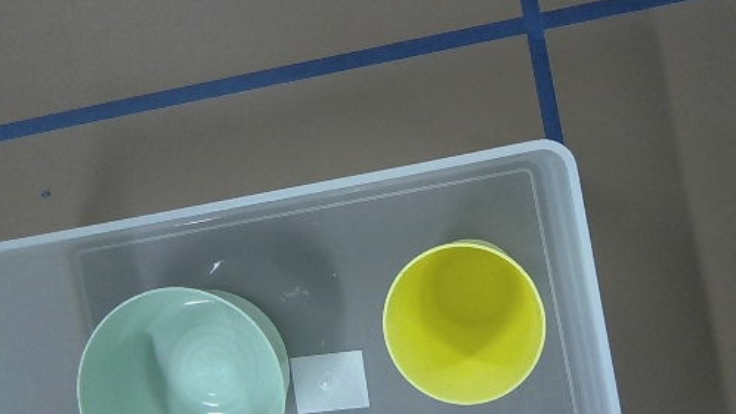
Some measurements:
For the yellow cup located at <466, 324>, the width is 7.8 centimeters.
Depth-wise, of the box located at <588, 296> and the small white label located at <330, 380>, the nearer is the box.
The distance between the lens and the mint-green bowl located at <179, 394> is 42.6 centimeters.
